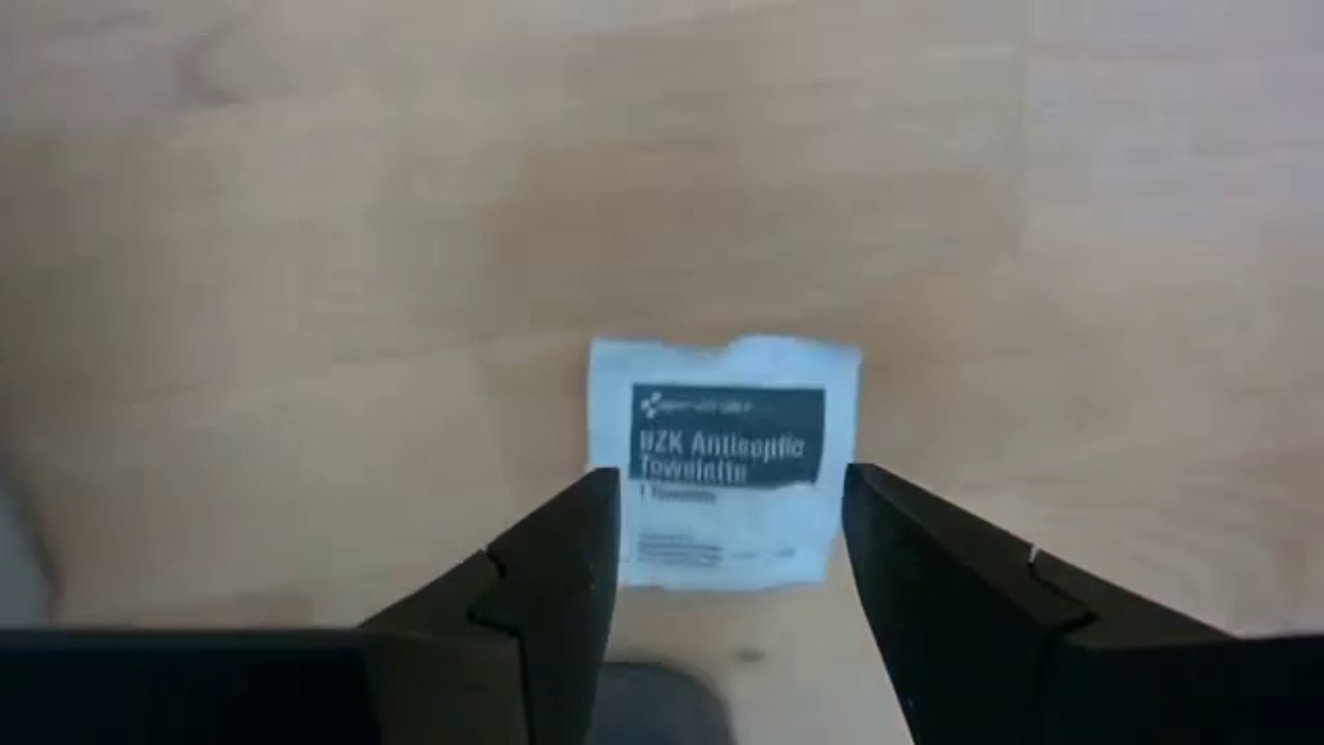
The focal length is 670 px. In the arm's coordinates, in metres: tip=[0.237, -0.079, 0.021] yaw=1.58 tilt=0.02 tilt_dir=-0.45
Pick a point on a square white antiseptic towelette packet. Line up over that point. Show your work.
Square white antiseptic towelette packet: at (718, 423)
Going straight down, the gripper lands at: (722, 431)
Gap right in the image ≈ -0.001 m
Gap up in the image ≈ 0.002 m
Image right, in the arm's axes = (cos(yaw), sin(yaw)) = (cos(1.58), sin(1.58)) = (-0.009, 1.000)
Image up, in the arm's axes = (-sin(yaw), cos(yaw)) = (-1.000, -0.009)
Move = gap right × image right + gap up × image up = -0.001 × (-0.009, 1.000) + 0.002 × (-1.000, -0.009) = (-0.002, -0.001) m
New position = tip + move = (0.237, -0.079) + (-0.002, -0.001) = (0.235, -0.080) m
Length of the move = √((-0.002)² + (-0.001)²) = 0.002 m
Lined up already (within 0.02 m)? 0.002 < 0.02, so yes
